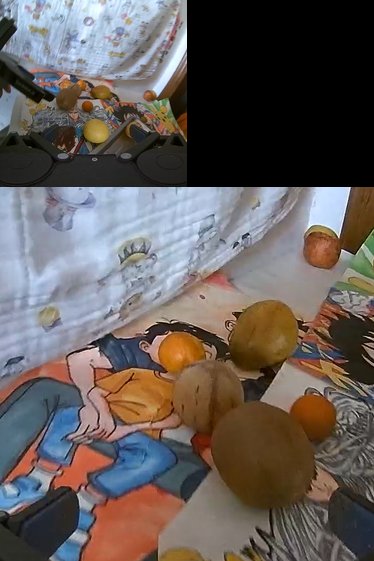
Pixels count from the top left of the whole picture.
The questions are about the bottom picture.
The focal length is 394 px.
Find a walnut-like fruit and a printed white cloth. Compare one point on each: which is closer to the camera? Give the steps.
Walnut-like fruit: pixel (209, 396), depth ≈ 24.2 cm
Printed white cloth: pixel (42, 187), depth ≈ 18.0 cm
Depths: 18.0 < 24.2
Closer to the camera: printed white cloth
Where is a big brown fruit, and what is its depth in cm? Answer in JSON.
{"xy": [262, 454], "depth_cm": 20.0}
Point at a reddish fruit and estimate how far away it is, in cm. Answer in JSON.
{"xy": [321, 246], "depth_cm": 59.1}
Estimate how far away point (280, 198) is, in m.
0.446
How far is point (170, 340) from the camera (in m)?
0.301
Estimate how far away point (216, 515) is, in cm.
20.3
